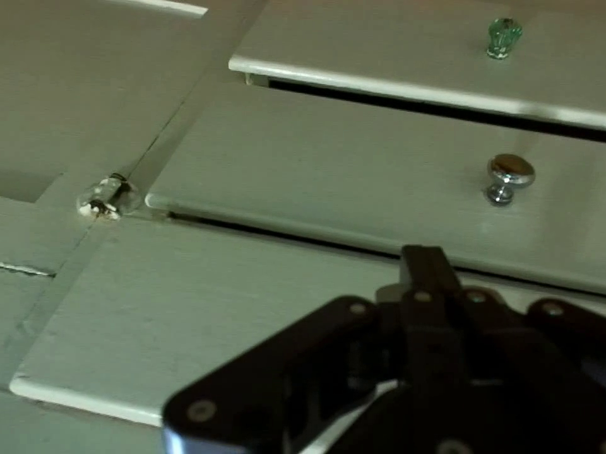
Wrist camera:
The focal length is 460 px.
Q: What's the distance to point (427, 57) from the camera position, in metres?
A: 0.401 m.
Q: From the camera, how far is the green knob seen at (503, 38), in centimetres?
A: 39.2 cm.
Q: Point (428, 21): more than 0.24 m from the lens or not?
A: Yes.
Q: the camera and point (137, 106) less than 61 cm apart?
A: Yes.
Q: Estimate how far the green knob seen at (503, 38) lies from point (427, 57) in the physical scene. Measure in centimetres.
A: 6.7 cm.
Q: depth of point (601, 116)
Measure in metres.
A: 0.352 m.
